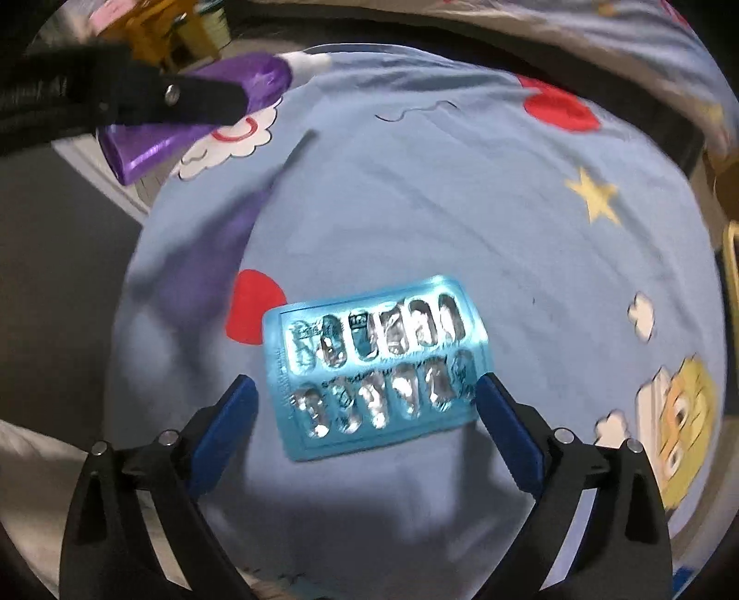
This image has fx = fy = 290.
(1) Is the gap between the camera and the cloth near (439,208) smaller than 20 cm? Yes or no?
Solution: Yes
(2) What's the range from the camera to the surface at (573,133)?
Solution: About 15.9 cm
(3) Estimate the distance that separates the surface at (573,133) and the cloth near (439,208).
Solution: About 16.3 cm
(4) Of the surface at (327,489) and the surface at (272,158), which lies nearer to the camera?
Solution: The surface at (327,489)
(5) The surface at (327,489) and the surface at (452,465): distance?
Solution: About 5.7 cm
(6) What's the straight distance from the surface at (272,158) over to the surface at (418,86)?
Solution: About 12.9 cm
